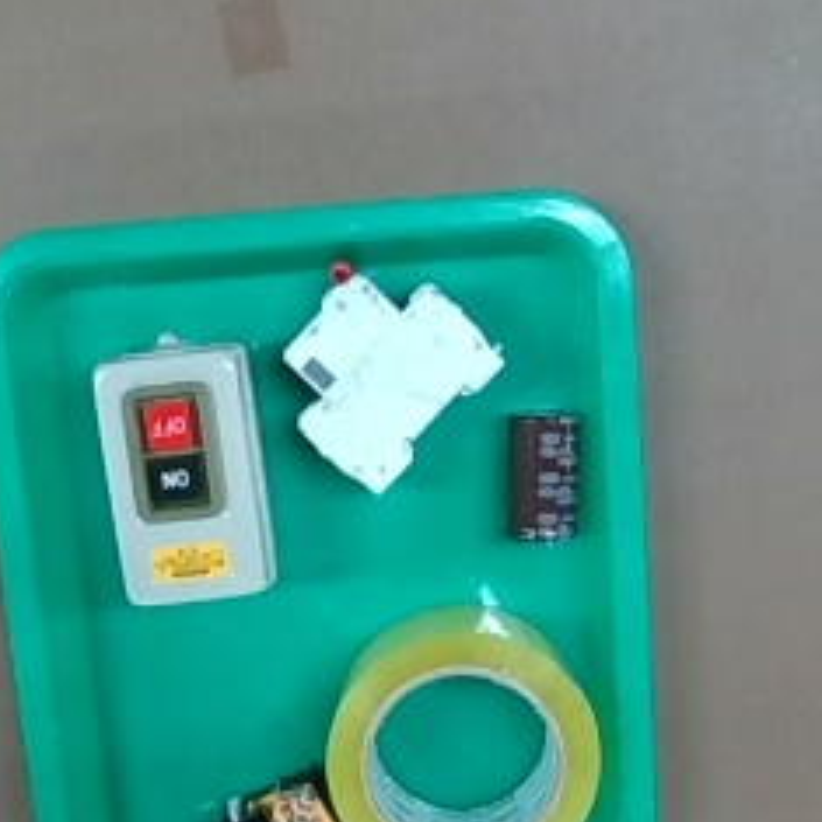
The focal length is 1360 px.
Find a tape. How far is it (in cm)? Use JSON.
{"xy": [348, 760], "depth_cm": 54.9}
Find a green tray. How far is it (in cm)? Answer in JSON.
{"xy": [43, 760], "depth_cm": 57.6}
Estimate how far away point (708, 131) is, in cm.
53.8
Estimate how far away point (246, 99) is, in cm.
53.7
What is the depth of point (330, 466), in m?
0.571
